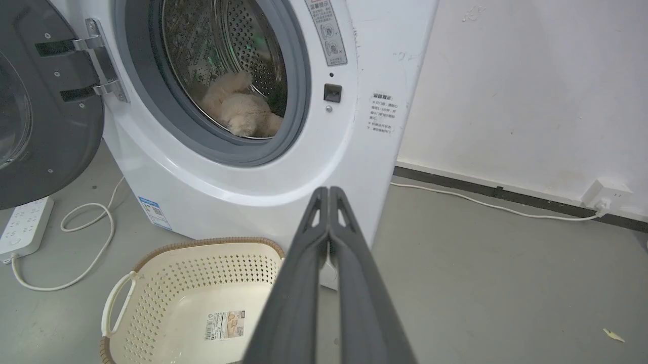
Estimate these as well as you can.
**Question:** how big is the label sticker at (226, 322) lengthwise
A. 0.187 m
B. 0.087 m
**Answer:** B

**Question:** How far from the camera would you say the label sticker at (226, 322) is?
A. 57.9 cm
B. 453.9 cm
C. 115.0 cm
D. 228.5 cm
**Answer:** A

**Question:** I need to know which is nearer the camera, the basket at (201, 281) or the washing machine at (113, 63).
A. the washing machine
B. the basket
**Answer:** A

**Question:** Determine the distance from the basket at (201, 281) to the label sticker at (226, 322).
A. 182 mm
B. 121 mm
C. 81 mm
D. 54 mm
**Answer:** B

